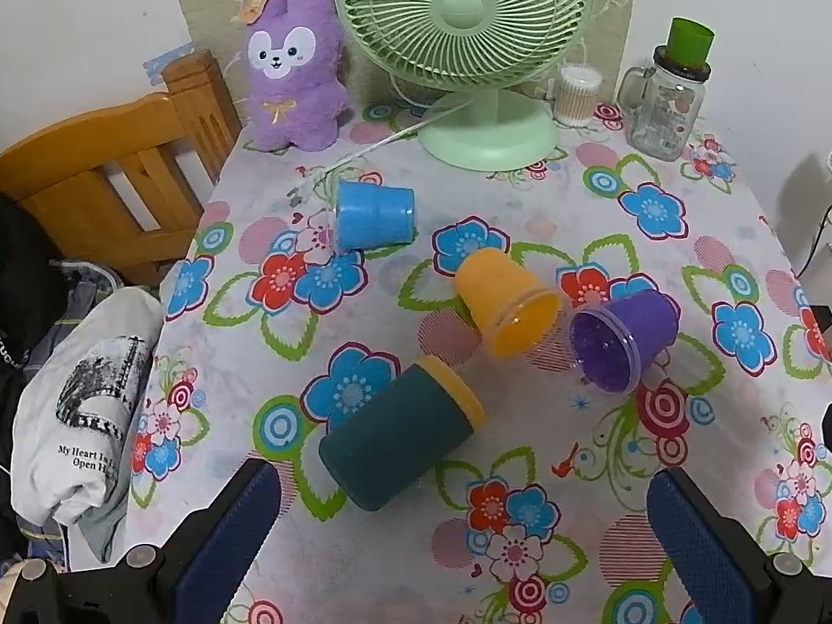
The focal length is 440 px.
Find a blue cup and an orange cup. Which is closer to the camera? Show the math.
Blue cup: pixel (374, 215), depth ≈ 38.4 cm
Orange cup: pixel (514, 310), depth ≈ 31.3 cm
Compare the depths: 31.3 < 38.4
Answer: orange cup
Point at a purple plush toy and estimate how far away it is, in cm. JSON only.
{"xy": [294, 43], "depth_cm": 40.4}
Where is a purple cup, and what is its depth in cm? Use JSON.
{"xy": [634, 345], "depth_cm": 29.4}
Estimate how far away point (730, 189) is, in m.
0.48
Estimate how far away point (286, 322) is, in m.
0.39
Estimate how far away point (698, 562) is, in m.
0.08
